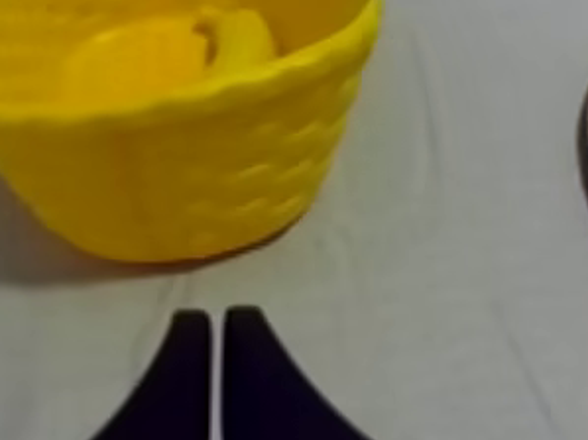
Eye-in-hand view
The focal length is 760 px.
Operator: Tell me the distance from the viewpoint to the yellow basket near (172, 164). Give it in centimetres. Roughly is fine. Return JSON.
Robot: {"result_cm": 30}
Operator: Are the camera and the banana near (240, 38) separated by more than 100cm? Return JSON.
Robot: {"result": false}
Operator: How far does the surface at (211, 222) lie from the point of view of this shot? Give it in centimetres. Roughly is fine. Return JSON.
Robot: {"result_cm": 34}
Operator: Along the viewing direction, how far away is the surface at (292, 101)? Give it in centimetres. Roughly is fine. Return JSON.
Robot: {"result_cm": 30}
Operator: i need the depth for the surface at (168, 275)
Give it in centimetres. Roughly is fine. Return JSON.
Robot: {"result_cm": 37}
Operator: How much distance separates the camera from the surface at (358, 372)? Give it in centimetres. Roughly is fine. Return JSON.
Robot: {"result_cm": 33}
